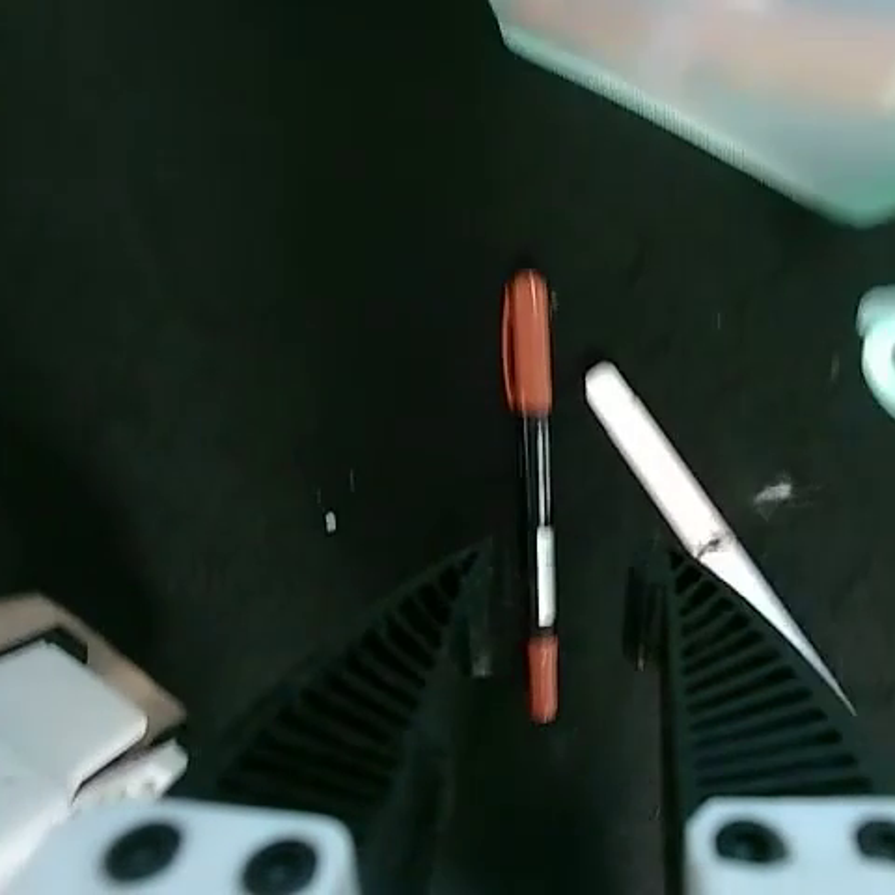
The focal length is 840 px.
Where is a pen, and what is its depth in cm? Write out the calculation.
Location: (526, 293)
Edges: (524, 271), (536, 722)
Span in pixels = sqrt((536 - 524)^2 + (722 - 271)^2) = 451 px
Real span: about 15.1 cm
Depth = focal length * real span / span in pixels = 840 * 15.1 / 451 = 28.1 cm
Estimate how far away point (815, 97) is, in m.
0.274
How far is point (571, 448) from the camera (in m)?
0.281
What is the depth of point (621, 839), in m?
0.289
